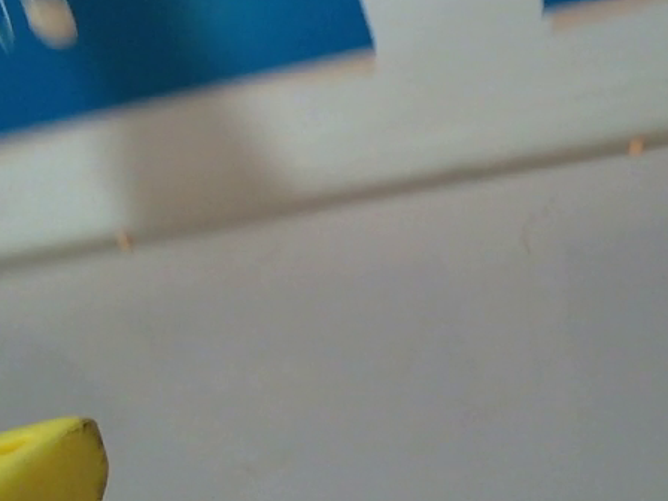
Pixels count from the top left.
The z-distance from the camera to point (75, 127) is 21 in.
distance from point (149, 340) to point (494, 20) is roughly 15 in
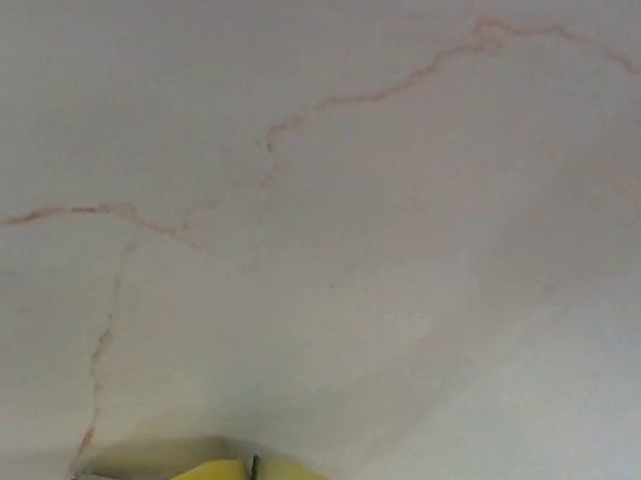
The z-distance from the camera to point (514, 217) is 4 in.
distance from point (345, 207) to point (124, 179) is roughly 1 in
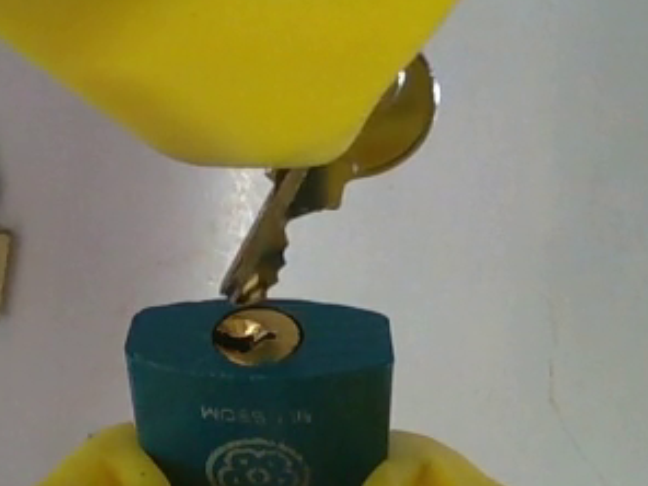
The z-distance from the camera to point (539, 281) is 7 in.
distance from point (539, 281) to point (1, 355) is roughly 6 in
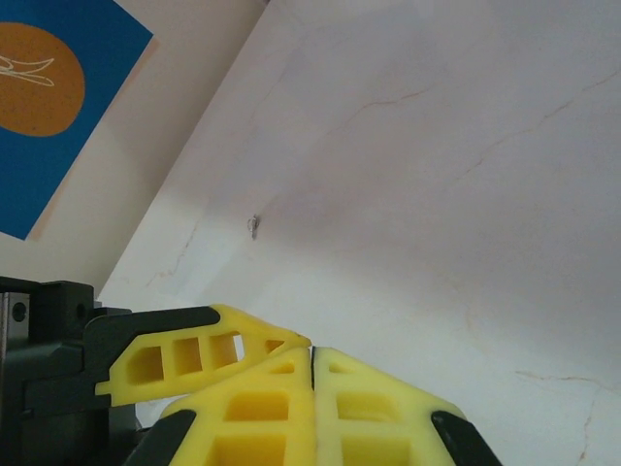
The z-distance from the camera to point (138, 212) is 28 in.
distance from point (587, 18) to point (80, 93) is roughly 26 in
